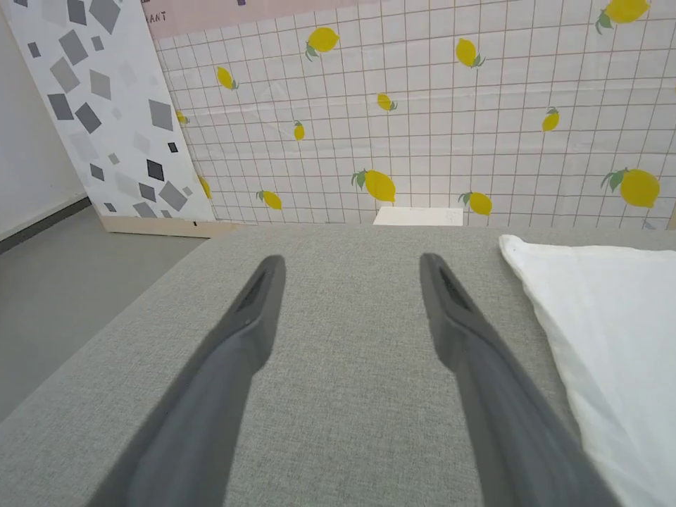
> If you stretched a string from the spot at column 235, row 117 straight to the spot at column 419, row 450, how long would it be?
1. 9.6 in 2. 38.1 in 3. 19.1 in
2. 38.1 in
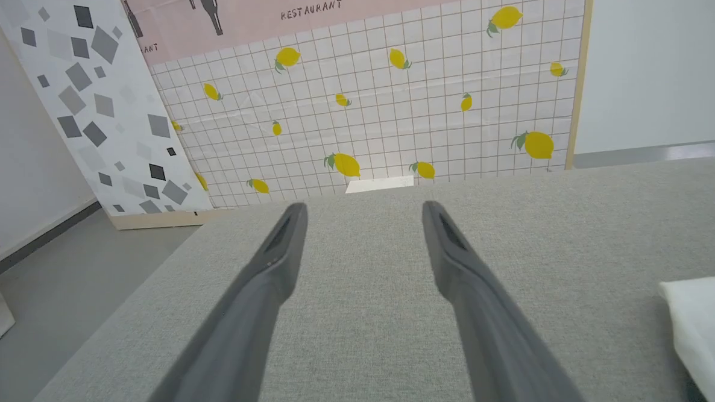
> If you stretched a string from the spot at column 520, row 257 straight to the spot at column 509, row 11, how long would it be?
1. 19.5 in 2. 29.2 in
2. 29.2 in
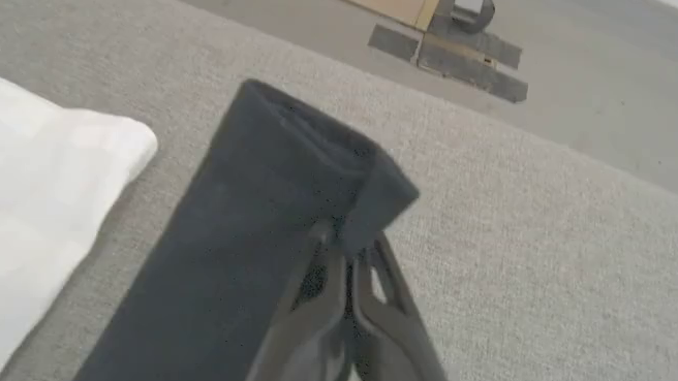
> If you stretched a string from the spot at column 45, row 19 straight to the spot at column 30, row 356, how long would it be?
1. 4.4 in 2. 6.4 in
2. 6.4 in
